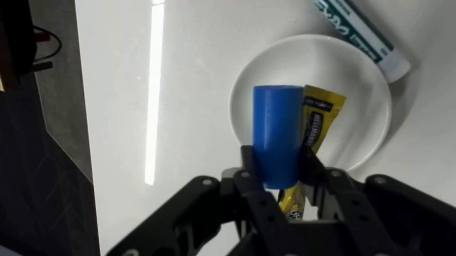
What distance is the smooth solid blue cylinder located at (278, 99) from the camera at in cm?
15

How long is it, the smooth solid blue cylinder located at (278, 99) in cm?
6

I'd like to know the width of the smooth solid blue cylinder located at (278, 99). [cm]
3

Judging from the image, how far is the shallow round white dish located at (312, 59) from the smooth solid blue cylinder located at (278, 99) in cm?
7

